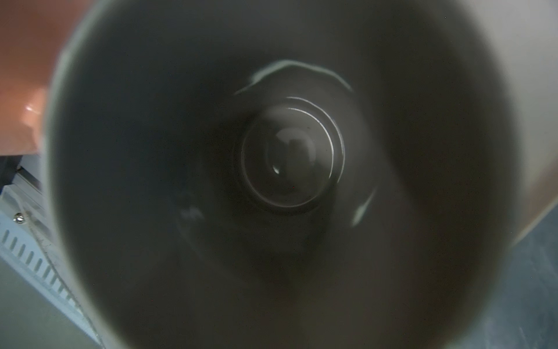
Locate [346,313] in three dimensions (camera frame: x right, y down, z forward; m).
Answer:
(0.025, 0.046, 0.066)

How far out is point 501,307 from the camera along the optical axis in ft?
0.444

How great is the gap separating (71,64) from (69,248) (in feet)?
0.138

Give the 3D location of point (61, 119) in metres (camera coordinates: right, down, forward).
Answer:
(-0.052, -0.011, 0.048)

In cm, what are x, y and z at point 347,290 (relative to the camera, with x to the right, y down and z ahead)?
(3.3, 4.9, 8.5)

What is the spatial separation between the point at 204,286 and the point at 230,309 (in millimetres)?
12

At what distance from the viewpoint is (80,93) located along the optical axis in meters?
0.052

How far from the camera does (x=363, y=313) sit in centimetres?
7.3

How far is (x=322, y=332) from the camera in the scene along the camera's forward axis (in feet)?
0.228

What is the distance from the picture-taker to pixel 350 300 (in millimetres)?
80

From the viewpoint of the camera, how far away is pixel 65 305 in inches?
7.66

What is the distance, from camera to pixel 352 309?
0.250ft

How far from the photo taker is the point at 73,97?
0.165ft

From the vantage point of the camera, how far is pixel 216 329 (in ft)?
0.208
